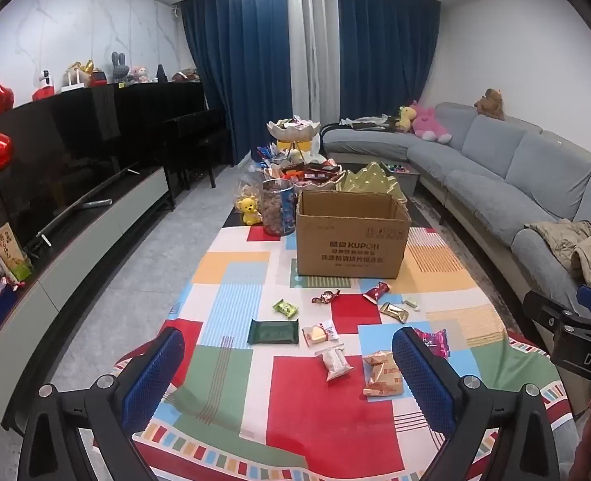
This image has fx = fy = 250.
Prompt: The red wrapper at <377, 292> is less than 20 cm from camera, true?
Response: no

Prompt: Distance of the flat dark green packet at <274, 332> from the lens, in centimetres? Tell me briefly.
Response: Approximately 42.9 cm.

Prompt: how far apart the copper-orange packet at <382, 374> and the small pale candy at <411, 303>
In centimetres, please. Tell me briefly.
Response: It comes to 19.9 cm.

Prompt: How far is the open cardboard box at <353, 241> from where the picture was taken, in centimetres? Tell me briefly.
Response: Around 50.3 cm.

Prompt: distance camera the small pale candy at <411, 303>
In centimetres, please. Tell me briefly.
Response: 47.3 cm or so.

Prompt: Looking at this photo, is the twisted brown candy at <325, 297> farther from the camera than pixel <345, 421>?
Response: yes

